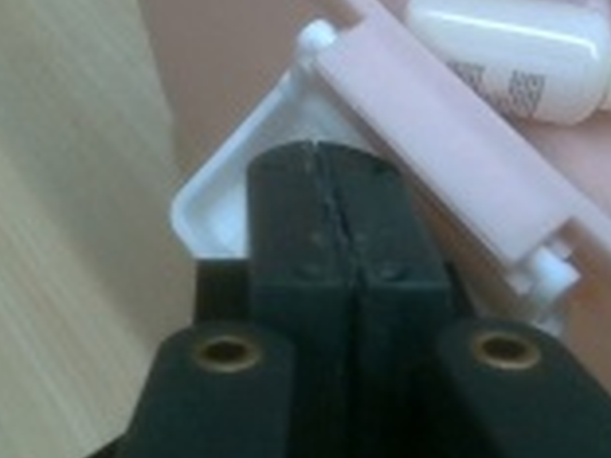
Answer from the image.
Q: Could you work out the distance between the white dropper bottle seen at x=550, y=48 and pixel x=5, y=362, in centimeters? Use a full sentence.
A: The distance separating the white dropper bottle seen at x=550, y=48 and pixel x=5, y=362 is roughly 15.8 cm.
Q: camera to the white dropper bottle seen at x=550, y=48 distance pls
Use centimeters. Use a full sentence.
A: In this image, the depth of the white dropper bottle seen at x=550, y=48 is roughly 21.5 cm.
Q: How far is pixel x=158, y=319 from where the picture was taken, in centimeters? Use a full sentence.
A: Along the camera's viewing axis, pixel x=158, y=319 is 21.8 cm out.
